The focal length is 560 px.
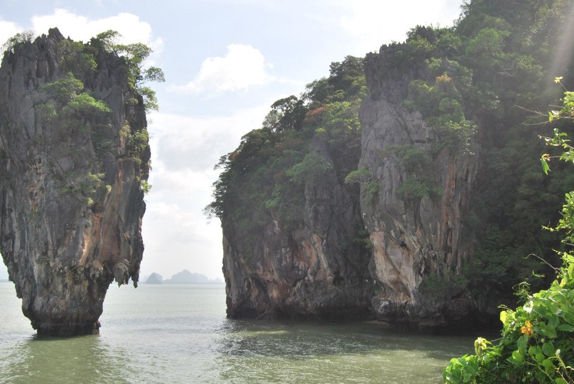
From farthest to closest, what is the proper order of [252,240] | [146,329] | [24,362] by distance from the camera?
[252,240]
[146,329]
[24,362]

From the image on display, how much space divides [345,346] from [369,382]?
7.16 meters

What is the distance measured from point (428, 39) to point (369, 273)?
44.0 ft

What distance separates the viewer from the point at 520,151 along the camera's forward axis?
25.9m

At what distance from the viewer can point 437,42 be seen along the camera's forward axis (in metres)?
28.8

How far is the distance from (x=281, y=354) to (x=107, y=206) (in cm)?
1188

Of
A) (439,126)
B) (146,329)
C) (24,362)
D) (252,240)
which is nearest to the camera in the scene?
(24,362)

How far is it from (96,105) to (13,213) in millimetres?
6636

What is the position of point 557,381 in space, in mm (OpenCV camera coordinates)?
(1504, 1051, 3149)

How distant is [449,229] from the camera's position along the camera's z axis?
83.0 feet

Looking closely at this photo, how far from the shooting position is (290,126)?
40.1 m

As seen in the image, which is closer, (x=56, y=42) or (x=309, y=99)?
(x=56, y=42)

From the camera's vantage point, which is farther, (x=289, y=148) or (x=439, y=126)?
(x=289, y=148)

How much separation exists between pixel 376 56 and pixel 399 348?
15105mm

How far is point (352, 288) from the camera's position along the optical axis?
3256 cm

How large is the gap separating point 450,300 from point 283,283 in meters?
12.6

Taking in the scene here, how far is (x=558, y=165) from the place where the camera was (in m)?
24.1

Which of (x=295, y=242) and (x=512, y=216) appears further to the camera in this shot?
(x=295, y=242)

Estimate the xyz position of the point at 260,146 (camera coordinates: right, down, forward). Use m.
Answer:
(-1.82, -3.14, 38.13)

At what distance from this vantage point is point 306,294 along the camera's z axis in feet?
109

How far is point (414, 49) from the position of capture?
1110 inches

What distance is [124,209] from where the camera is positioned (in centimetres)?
2826

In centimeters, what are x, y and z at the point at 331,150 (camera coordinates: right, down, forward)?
(268, -250, 3352)
